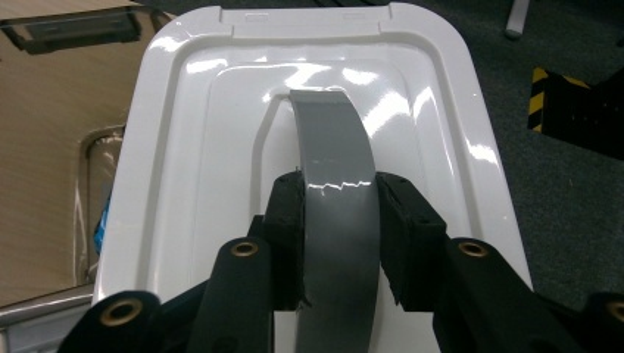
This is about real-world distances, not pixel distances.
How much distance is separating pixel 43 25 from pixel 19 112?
0.470ft

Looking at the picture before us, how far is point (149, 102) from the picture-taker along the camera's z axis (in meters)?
0.163

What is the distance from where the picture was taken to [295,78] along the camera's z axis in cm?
17.3

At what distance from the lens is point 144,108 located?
16.3 centimetres

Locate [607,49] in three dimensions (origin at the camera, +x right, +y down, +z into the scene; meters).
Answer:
(1.312, -0.564, 1.414)

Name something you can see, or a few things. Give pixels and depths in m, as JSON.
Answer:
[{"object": "white box lid", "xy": [220, 111], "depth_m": 0.169}]

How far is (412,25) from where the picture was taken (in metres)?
0.180

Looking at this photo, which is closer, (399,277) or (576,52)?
(399,277)

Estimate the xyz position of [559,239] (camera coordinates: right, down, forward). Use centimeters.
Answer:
(79.6, 20.2, 101.7)

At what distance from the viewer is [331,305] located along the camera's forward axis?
0.087 m

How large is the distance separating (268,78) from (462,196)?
11.5 cm

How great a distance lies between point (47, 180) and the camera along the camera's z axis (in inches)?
13.14

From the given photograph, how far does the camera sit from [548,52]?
4.504 ft

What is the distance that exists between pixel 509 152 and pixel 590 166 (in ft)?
0.979

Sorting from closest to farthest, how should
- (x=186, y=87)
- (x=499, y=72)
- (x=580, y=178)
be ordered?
1. (x=186, y=87)
2. (x=580, y=178)
3. (x=499, y=72)

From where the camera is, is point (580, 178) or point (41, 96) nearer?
point (41, 96)

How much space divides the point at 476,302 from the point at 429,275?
0.020 m

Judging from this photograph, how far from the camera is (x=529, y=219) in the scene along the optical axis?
1.036 meters
